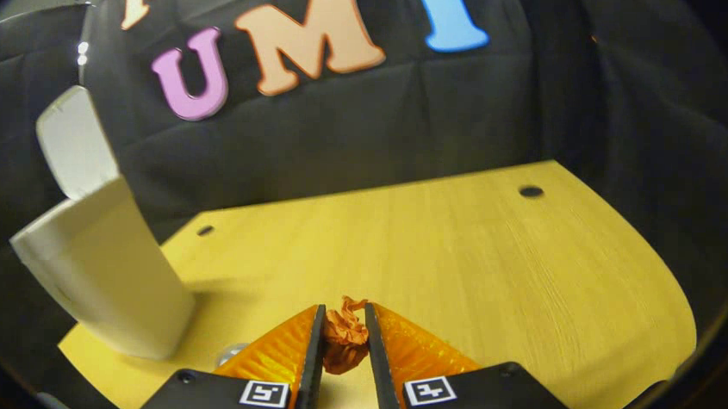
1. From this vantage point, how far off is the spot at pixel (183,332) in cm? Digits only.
37.0
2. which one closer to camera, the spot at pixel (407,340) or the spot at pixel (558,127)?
spot at pixel (407,340)
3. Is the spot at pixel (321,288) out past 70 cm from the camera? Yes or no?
No
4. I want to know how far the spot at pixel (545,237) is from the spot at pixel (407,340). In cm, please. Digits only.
41.4
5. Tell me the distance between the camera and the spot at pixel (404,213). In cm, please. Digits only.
62.2
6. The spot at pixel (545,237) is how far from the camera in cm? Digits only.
40.3
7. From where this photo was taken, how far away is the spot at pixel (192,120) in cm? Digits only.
78.9
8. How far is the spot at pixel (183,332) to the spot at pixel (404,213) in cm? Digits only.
52.8
